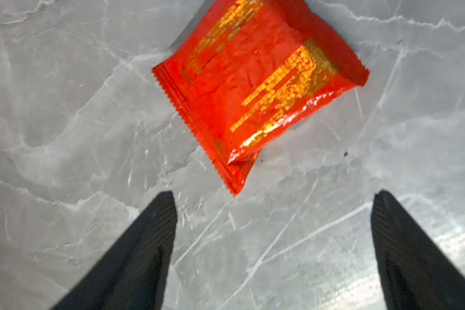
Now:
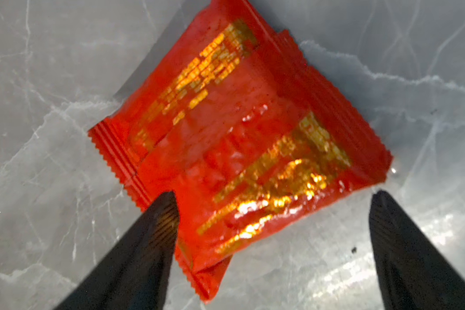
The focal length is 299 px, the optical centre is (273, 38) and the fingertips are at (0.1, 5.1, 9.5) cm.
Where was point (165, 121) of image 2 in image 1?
[210, 51]
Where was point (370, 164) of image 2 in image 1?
[354, 75]
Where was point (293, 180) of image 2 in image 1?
[299, 84]
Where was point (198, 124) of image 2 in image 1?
[234, 50]
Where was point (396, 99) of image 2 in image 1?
[374, 34]
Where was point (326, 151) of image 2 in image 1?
[321, 63]
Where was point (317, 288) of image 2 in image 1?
[318, 188]
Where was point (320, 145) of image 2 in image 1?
[318, 59]
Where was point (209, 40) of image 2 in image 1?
out of view
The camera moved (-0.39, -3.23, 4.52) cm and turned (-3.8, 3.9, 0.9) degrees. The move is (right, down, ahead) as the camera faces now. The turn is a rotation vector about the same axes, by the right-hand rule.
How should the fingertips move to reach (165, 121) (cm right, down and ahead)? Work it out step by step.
Same point in image 1: (210, 51)
Lens distortion: small
With the camera's turn undone = (210, 51) rotated by (3.8, -3.9, -0.9) degrees = (189, 32)
Parallax in y = 32 - 121 = -89 px
Pixels from centre = 32 - 38 = -6 px
Depth = (focal length * move down - pixels from centre * move ahead) / parallax = (299 * (-3.23) - (-6) * 4.52) / (-89) = (-965.77 - (-27.12)) / (-89) = -938.65 / (-89) = 10.5 cm
Right of the camera ~ -3.8 cm
Down from the camera ~ 2.7 cm
From the fingertips = (right, down, depth) - fingertips = (-3.8, 2.7, 10.5) - (0.1, 5.1, 9.5) = (-3.9, -2.4, 1.0) cm
Would the fingertips close on that exact spot? no
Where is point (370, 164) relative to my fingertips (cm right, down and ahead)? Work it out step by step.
Same point in image 1: (354, 75)
Lens distortion: small
With the camera's turn undone = (354, 75) rotated by (3.8, -3.9, -0.9) degrees = (333, 53)
Parallax in y = 53 - 164 = -111 px
Pixels from centre = 53 - 38 = 15 px
Depth = (focal length * move down - pixels from centre * move ahead) / parallax = (299 * (-3.23) - 15 * 4.52) / (-111) = (-965.77 - 67.8) / (-111) = -1033.57 / (-111) = 9.3 cm
Right of the camera ~ 3.0 cm
Down from the camera ~ 3.7 cm
From the fingertips = (right, down, depth) - fingertips = (3.0, 3.7, 9.3) - (0.1, 5.1, 9.5) = (2.9, -1.4, -0.2) cm
Would the fingertips close on that exact spot? maybe
